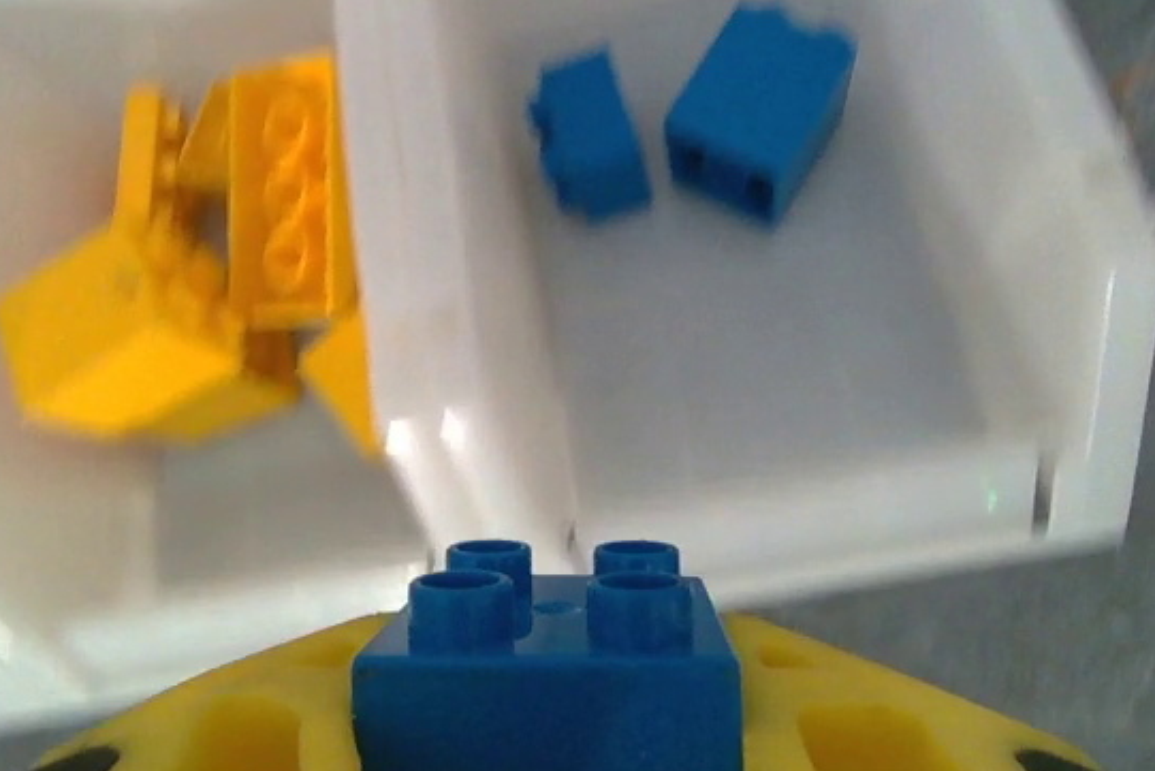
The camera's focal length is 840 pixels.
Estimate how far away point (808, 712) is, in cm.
6.8
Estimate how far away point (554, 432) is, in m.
0.202
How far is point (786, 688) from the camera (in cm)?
7.2
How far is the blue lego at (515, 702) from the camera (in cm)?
6.2
